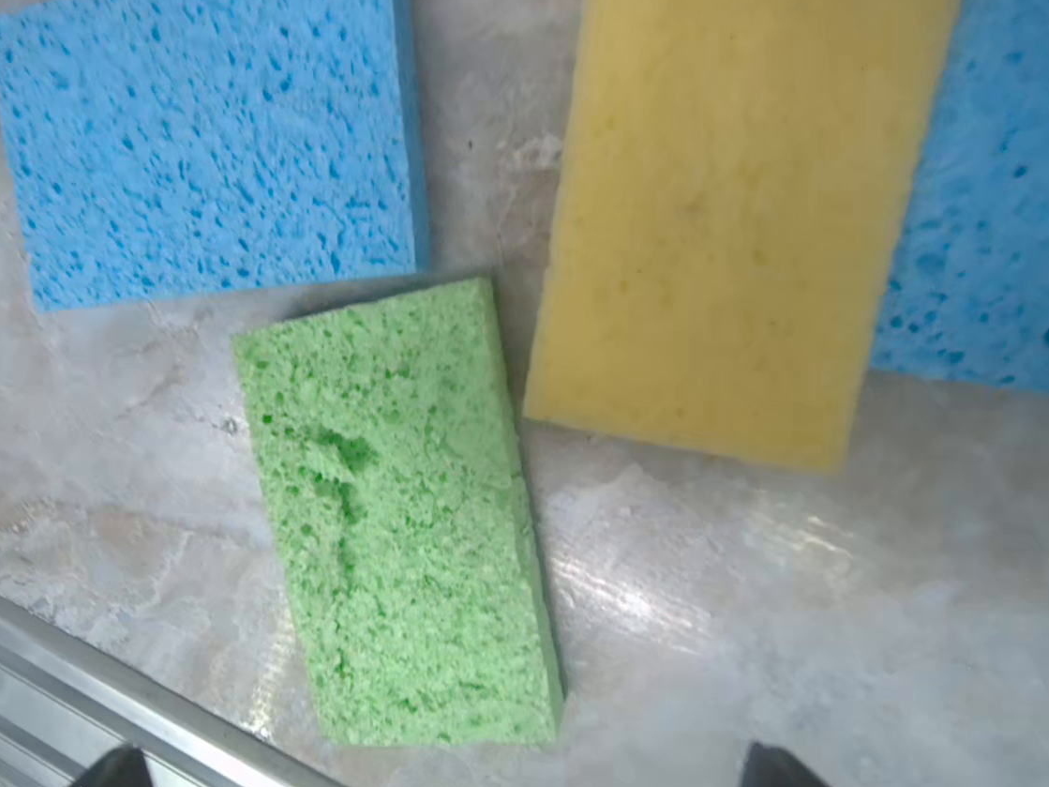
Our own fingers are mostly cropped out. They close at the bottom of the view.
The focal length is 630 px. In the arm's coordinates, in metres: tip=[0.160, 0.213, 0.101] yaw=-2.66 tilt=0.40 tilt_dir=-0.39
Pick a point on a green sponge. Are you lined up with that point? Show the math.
Green sponge: at (383, 436)
Going straight down, the gripper lands at: (534, 582)
Error right in the image ≈ -0.043 m
Error up in the image ≈ 0.035 m
Image right, in the arm's axes = (cos(yaw), sin(yaw)) = (cos(-2.66), sin(-2.66)) = (-0.886, -0.463)
Image up, in the arm's axes = (-sin(yaw), cos(yaw)) = (0.463, -0.886)
Move = error right × image right + error up × image up = -0.043 × (-0.886, -0.463) + 0.035 × (0.463, -0.886) = (0.054, -0.011) m
New position = tip + move = (0.160, 0.213) + (0.054, -0.011) = (0.214, 0.202) m
Length of the move = √(0.054² + (-0.011)²) = 0.055 m
Lined up (within 0.02 m)? 0.055 ≥ 0.02, so no
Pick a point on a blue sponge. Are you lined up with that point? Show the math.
Blue sponge: at (208, 97)
Going straight down, the gripper lands at: (534, 582)
Error right in the image ≈ -0.090 m
Error up in the image ≈ 0.118 m
Image right, in the arm's axes = (cos(yaw), sin(yaw)) = (cos(-2.66), sin(-2.66)) = (-0.886, -0.463)
Image up, in the arm's axes = (-sin(yaw), cos(yaw)) = (0.463, -0.886)
Move = error right × image right + error up × image up = -0.090 × (-0.886, -0.463) + 0.118 × (0.463, -0.886) = (0.134, -0.063) m
New position = tip + move = (0.160, 0.213) + (0.134, -0.063) = (0.294, 0.150) m
Length of the move = √(0.134² + (-0.063)²) = 0.148 m
Lined up (within 0.02 m)? 0.148 ≥ 0.02, so no
